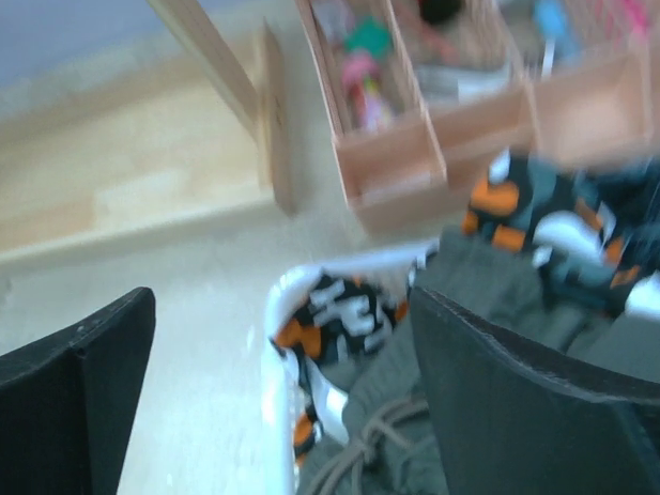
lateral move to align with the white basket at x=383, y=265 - 2.9 inches right
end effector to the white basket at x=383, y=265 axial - 4.9 inches
